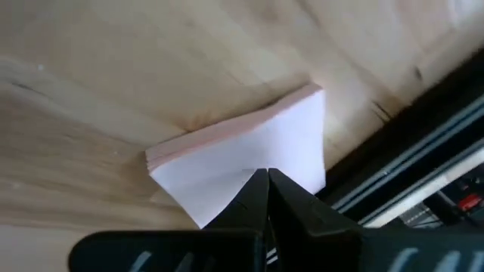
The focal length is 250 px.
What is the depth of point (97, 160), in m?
0.096
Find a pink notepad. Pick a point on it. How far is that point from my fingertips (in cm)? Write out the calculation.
Where the fingertips would meet: pixel (270, 177), depth ≈ 10.9 cm
Pink notepad: pixel (204, 163), depth ≈ 10.8 cm
Forward = object depth - fingertip depth = 10.8 - 10.9 = -0.1 cm
Right of the fingertips ≈ -2.9 cm
Down from the fingertips ≈ -0.6 cm
Straight-line distance = sqrt(forward^2 + right^2 + down^2) = sqrt((-0.1)^2 + (-2.9)^2 + (-0.6)^2) = 3.0 cm
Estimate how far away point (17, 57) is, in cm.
6.6
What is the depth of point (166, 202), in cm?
12.8
